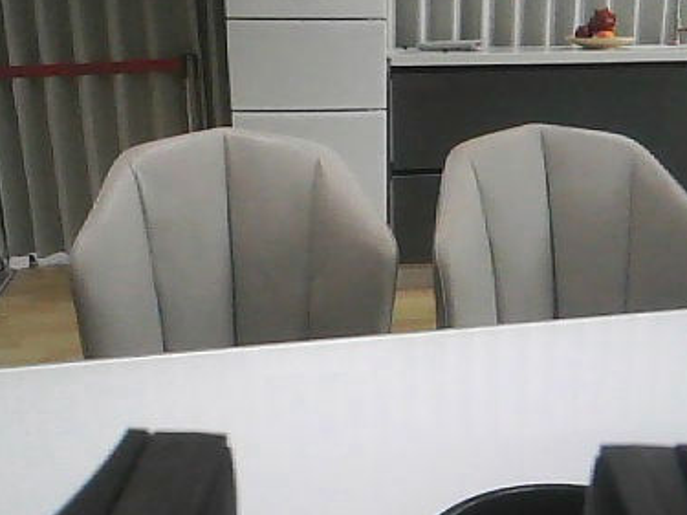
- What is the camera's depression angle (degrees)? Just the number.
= 15
